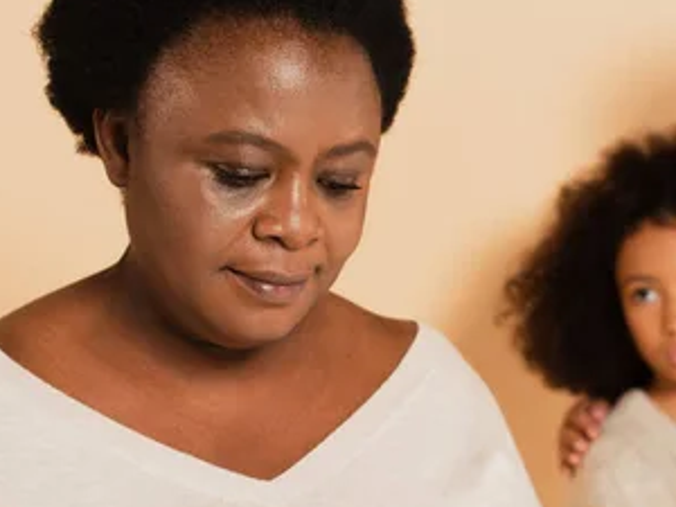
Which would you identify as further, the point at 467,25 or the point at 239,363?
the point at 467,25

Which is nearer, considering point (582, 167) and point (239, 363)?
point (239, 363)

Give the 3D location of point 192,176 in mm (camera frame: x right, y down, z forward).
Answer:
(-82, -43, 950)

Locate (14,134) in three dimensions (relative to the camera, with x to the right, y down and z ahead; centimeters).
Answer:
(-37, -14, 196)

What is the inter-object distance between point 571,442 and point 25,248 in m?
0.67

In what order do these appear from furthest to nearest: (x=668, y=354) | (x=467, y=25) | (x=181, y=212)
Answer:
(x=467, y=25)
(x=668, y=354)
(x=181, y=212)

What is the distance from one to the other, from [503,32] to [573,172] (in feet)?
0.69

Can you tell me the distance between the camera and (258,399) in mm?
1052

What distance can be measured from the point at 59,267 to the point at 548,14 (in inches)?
28.7

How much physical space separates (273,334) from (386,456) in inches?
4.9

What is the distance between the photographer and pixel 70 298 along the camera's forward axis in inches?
40.4

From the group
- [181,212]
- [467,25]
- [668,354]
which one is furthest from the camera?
[467,25]

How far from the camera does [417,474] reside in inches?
42.0

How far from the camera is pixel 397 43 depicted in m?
1.01

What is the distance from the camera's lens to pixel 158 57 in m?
0.95

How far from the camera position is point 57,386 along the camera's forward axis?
0.98 m

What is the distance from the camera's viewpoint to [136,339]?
3.35ft

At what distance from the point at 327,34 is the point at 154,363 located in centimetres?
23

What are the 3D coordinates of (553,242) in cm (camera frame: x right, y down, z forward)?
(25, -1, 195)

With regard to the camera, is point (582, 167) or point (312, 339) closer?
point (312, 339)

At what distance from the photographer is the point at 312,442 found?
105 cm

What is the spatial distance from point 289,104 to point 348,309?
23 centimetres

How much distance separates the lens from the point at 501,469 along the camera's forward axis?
112 centimetres
